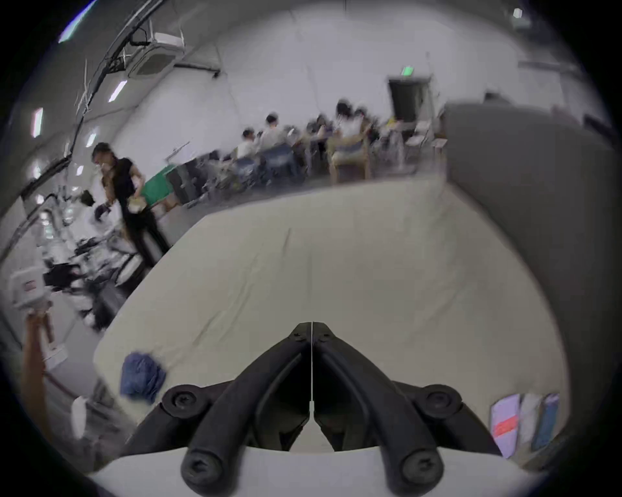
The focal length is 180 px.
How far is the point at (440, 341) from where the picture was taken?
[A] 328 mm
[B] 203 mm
[A]
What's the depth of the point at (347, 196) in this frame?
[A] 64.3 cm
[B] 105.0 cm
[B]
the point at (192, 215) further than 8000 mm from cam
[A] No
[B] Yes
[A]
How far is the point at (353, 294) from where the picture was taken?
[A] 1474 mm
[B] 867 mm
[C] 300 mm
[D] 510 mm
[D]
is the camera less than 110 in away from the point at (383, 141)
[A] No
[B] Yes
[A]
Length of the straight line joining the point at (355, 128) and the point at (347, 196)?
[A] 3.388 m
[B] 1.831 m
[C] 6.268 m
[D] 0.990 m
[B]
